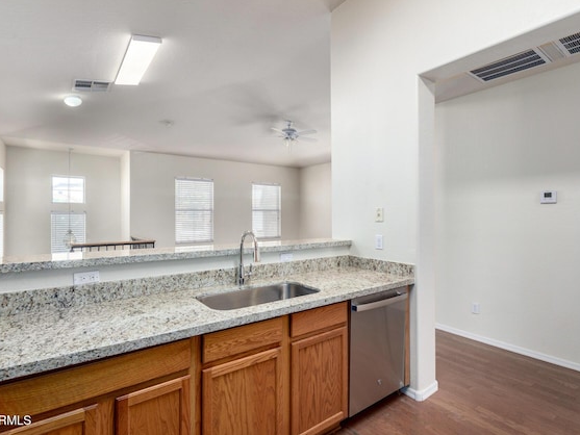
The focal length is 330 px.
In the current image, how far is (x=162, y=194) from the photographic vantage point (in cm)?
726

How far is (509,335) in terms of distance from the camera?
3158 mm

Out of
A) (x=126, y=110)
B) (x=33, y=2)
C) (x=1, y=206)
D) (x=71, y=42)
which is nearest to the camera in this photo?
(x=33, y=2)

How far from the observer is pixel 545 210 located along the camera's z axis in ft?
9.66

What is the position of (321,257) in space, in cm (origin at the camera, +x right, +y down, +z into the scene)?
(25, 32, 256)

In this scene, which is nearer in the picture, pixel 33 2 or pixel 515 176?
pixel 33 2

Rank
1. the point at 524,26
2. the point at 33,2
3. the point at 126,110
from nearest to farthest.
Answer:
the point at 524,26
the point at 33,2
the point at 126,110

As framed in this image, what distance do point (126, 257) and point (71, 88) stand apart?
119 inches

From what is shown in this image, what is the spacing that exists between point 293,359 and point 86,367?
0.93 metres

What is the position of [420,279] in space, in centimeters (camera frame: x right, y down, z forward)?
(91, 43, 226)

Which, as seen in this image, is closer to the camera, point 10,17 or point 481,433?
point 481,433

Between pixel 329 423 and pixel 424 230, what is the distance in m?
1.36

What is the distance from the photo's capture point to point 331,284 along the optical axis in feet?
6.79

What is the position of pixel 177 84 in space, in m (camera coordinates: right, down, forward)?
(-1.26, -1.49, 3.67)

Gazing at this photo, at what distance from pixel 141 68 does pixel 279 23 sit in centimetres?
146

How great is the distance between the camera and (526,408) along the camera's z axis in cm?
218

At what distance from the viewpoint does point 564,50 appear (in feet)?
8.18

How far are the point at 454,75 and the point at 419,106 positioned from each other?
0.32 metres

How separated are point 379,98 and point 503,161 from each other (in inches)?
64.4

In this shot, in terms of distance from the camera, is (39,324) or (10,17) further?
(10,17)

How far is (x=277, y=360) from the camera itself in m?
1.62

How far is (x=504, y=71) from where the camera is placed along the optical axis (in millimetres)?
2839

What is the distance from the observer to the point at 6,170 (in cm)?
639
